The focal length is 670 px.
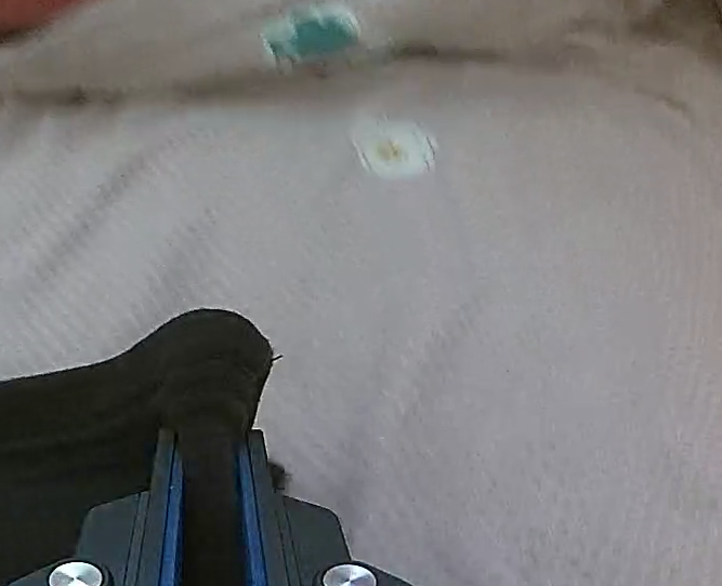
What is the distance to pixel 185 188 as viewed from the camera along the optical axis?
9.45 inches

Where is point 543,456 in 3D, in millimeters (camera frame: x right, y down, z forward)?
(48, 41, 161)

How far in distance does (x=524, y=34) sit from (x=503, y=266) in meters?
0.14

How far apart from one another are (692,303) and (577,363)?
0.05 m

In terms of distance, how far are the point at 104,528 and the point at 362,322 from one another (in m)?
0.12

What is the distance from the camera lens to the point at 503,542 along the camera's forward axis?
0.15 meters

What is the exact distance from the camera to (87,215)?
23.4cm

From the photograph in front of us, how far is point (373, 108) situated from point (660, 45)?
0.512ft

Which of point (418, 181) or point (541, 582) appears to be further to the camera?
point (418, 181)

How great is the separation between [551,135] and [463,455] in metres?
0.15

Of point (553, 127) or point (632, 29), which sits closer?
point (553, 127)

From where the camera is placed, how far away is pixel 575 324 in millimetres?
189

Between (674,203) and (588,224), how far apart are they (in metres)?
0.04

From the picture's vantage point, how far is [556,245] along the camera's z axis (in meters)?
0.21

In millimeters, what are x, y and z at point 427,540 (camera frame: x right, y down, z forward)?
(17, 57, 148)

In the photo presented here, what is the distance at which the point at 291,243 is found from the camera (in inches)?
8.64

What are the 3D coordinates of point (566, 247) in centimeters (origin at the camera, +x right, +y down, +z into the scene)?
(6.8, -1.5, 21.2)

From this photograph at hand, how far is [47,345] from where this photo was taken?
0.19 metres

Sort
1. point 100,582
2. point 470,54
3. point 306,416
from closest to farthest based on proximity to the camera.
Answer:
1. point 100,582
2. point 306,416
3. point 470,54

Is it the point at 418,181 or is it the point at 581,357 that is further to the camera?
the point at 418,181

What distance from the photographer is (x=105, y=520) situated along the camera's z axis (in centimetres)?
8.9

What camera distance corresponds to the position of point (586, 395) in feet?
0.57

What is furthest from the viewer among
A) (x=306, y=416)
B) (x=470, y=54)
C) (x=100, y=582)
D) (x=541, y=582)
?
(x=470, y=54)
